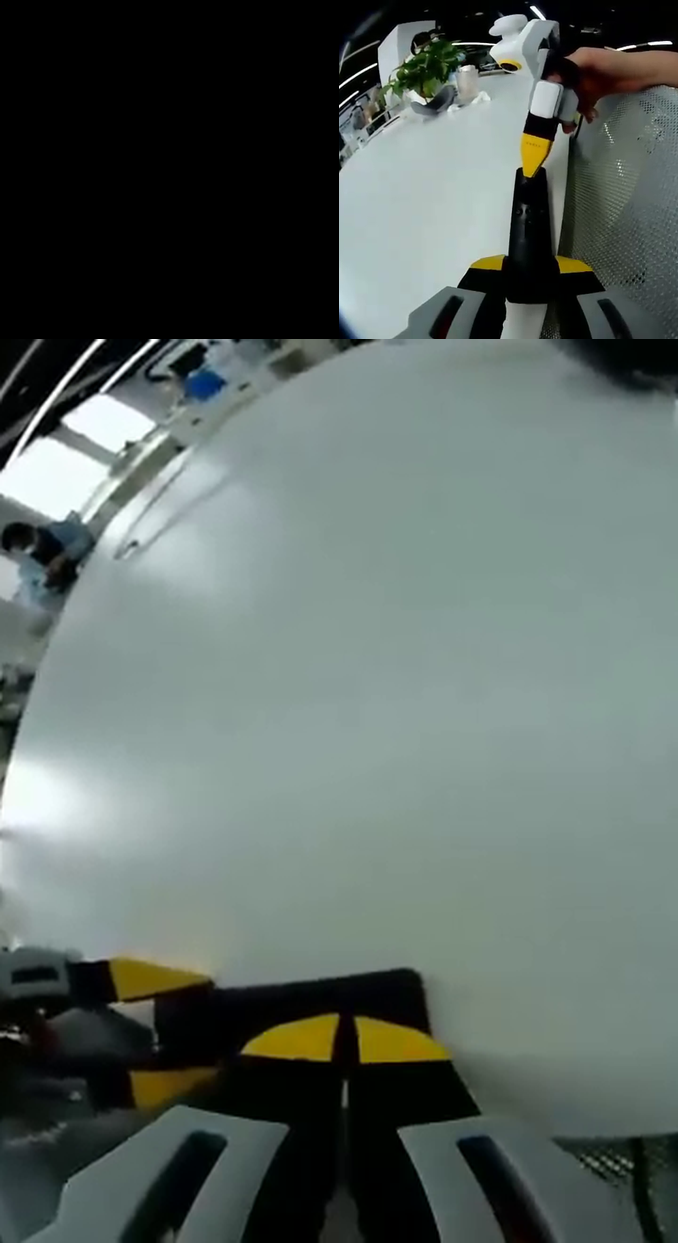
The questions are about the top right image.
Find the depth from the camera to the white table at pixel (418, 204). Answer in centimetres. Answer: 17.8 cm.
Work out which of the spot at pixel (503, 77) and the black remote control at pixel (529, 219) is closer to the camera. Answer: The black remote control at pixel (529, 219).
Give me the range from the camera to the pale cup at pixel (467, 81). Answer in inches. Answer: 17.5 in.
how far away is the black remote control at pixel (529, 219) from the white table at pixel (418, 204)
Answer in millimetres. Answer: 154 mm.
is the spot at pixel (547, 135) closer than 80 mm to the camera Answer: No.
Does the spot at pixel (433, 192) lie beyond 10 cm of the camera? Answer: Yes.
